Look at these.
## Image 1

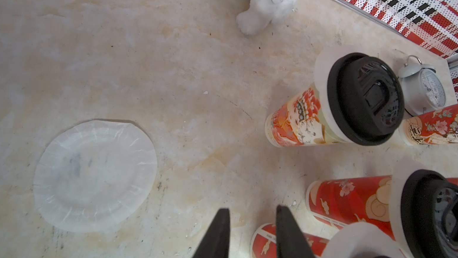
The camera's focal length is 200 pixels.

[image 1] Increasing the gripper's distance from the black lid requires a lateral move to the left.
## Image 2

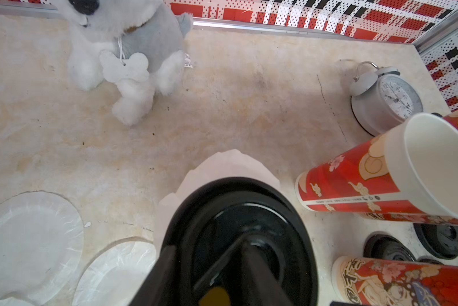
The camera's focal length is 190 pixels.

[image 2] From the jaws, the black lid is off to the right as seen in the photo.
